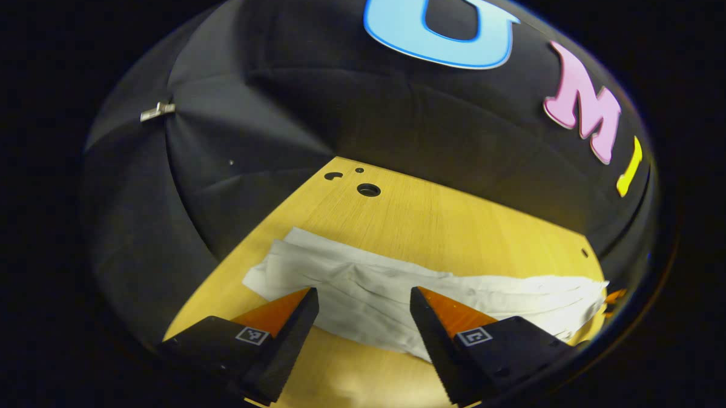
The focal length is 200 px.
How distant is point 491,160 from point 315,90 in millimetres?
484

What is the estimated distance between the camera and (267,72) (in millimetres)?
347

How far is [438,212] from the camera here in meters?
0.424

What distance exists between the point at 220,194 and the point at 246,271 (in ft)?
1.398

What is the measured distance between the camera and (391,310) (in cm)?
19.5

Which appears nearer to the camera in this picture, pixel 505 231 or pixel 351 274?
pixel 351 274

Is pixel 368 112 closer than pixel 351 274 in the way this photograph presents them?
No

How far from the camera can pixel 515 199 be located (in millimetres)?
467

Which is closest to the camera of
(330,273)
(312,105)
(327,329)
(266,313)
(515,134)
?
(266,313)

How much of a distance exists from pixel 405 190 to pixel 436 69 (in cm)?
34.1

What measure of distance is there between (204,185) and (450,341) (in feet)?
2.189

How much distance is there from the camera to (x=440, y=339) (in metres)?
0.069

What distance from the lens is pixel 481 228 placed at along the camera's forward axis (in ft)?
1.305

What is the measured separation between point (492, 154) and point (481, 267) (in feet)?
1.029

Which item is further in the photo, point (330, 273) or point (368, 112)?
point (368, 112)

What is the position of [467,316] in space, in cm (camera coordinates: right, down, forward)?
(6.0, 7.3, 8.1)

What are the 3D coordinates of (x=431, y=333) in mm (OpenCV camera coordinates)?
(38, 83, 81)

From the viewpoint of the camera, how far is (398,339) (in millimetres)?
163

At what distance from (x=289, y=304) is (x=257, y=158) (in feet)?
1.822

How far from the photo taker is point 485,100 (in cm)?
29.9

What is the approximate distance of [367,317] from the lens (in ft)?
0.607

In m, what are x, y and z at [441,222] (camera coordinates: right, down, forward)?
(0.169, 0.045, 0.393)

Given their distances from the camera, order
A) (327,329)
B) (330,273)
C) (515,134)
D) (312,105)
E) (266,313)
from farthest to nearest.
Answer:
1. (312,105)
2. (515,134)
3. (330,273)
4. (327,329)
5. (266,313)
